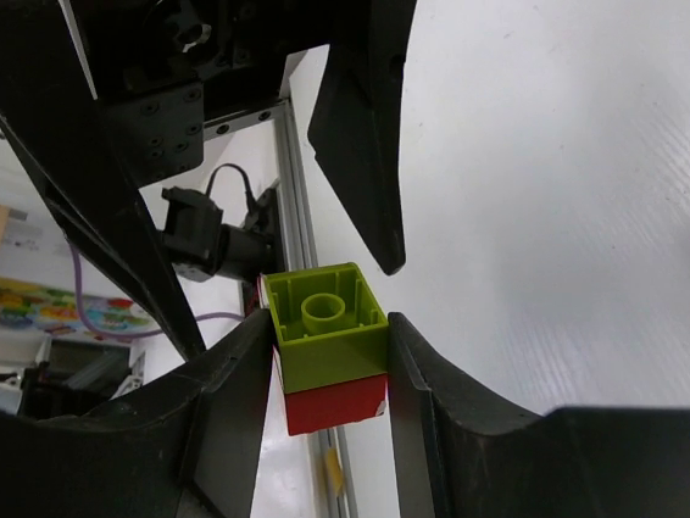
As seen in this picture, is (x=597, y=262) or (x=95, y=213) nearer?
(x=95, y=213)

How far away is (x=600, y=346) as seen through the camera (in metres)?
0.257

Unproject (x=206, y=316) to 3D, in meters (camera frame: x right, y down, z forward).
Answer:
(-0.203, 0.084, 0.702)

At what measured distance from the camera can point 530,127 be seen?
330 millimetres

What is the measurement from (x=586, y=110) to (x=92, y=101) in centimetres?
28.7

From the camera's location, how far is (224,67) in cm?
16.9

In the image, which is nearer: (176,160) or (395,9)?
(395,9)

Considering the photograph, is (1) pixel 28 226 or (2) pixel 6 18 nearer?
(2) pixel 6 18

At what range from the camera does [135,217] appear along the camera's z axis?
0.443 feet

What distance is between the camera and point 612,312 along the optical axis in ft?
0.841

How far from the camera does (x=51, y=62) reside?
106mm

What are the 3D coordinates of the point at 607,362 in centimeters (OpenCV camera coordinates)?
(14.0, 5.5, 25.2)

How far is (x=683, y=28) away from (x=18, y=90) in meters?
0.319

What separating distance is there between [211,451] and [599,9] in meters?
0.357

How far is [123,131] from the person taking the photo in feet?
0.513

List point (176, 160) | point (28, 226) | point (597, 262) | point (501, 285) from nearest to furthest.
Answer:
point (176, 160) < point (597, 262) < point (501, 285) < point (28, 226)

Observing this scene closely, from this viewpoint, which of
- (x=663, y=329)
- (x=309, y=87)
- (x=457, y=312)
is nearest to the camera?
(x=663, y=329)

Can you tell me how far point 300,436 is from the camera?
45.2 centimetres

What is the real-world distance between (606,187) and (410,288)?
0.163 meters

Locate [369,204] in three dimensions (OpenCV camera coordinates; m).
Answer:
(0.010, -0.022, 0.190)

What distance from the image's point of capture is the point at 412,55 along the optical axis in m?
0.465

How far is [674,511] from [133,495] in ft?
0.181

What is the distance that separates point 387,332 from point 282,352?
3.0 centimetres
